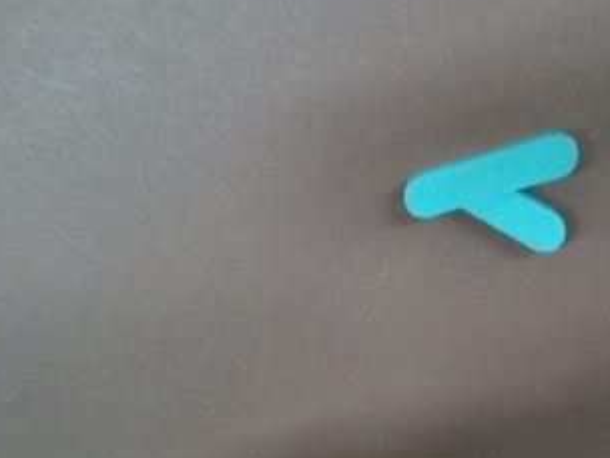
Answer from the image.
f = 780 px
Depth to point x=580, y=173, please. Give it in cm. Return JSON. Answer: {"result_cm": 15.4}
Judging from the image, how far is point x=580, y=173 from point x=376, y=272 (cm)? Return JSON. Answer: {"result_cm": 4.7}
What's the distance from my viewpoint to point x=265, y=17 (cm)? Return JSON. Answer: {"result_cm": 16.0}
For this image, determine the depth of point x=504, y=278. Give it in cm. Return JSON. Answer: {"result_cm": 16.1}
How far does the camera sit from point x=376, y=272 (cm)? Return JSON. Answer: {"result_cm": 16.5}
Estimate depth: point x=496, y=15. Give it in cm. Return JSON. Answer: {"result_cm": 15.2}
